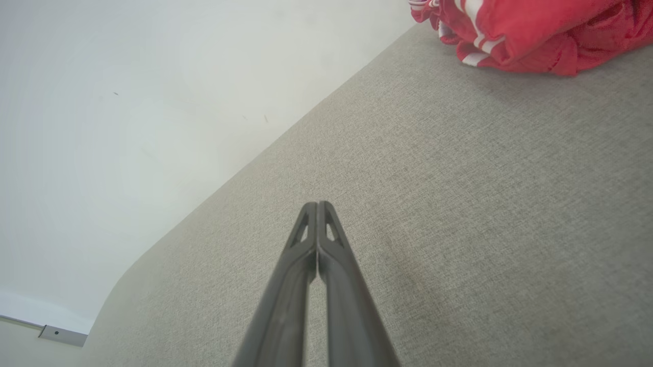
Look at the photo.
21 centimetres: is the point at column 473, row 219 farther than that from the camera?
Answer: No
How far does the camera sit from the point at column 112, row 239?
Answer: Roughly 73.6 centimetres
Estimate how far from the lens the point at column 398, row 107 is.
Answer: Roughly 25.3 centimetres
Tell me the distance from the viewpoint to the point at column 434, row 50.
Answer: Roughly 27.9 centimetres
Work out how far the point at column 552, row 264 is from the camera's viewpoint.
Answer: Roughly 11.9 centimetres
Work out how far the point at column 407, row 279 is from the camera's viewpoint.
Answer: Roughly 15.5 centimetres
